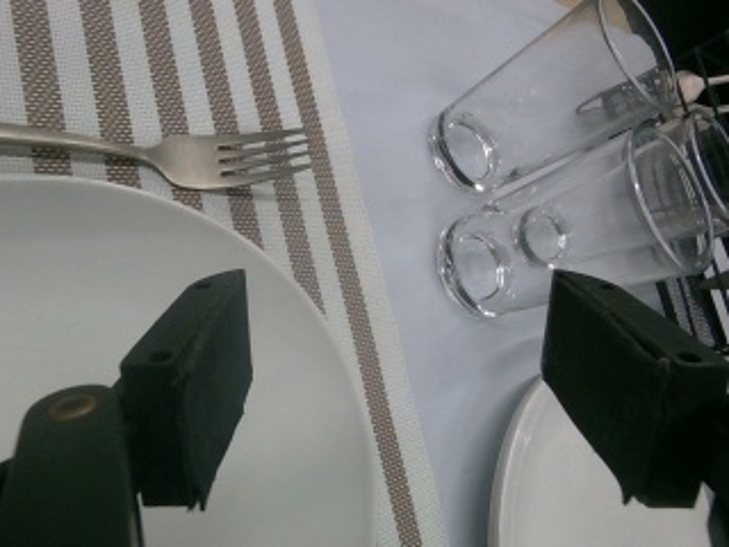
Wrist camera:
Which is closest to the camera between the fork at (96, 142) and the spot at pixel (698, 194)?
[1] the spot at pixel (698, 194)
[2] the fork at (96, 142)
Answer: [2] the fork at (96, 142)
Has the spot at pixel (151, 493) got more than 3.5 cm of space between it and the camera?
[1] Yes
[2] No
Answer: [1] Yes
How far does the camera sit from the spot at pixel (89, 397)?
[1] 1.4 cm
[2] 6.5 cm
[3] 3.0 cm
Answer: [2] 6.5 cm
